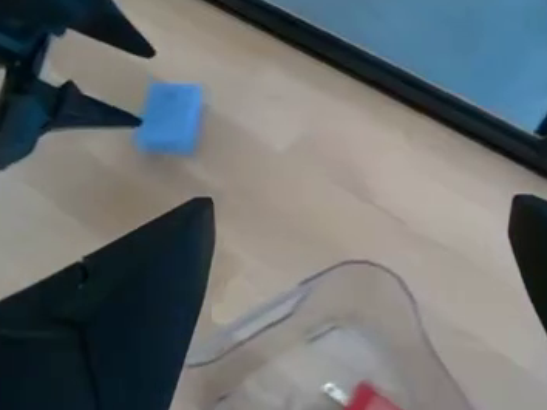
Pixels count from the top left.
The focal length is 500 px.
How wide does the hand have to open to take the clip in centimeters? 4.9 centimeters.
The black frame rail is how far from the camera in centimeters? 43.9 centimeters.
